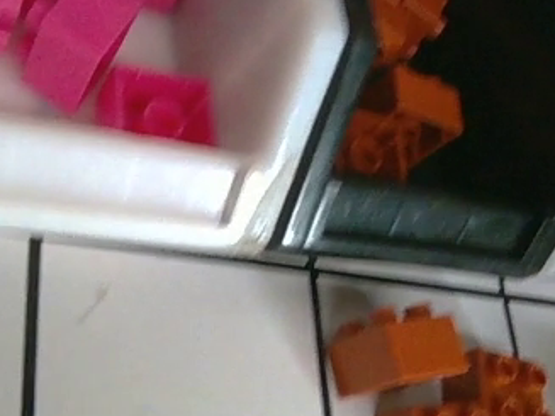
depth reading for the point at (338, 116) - 19 cm
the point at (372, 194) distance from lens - 21 cm
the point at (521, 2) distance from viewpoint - 29 cm
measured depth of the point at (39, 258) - 19 cm
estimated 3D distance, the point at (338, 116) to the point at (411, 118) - 8 cm
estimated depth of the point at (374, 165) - 25 cm
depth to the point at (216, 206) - 19 cm
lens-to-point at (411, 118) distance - 26 cm
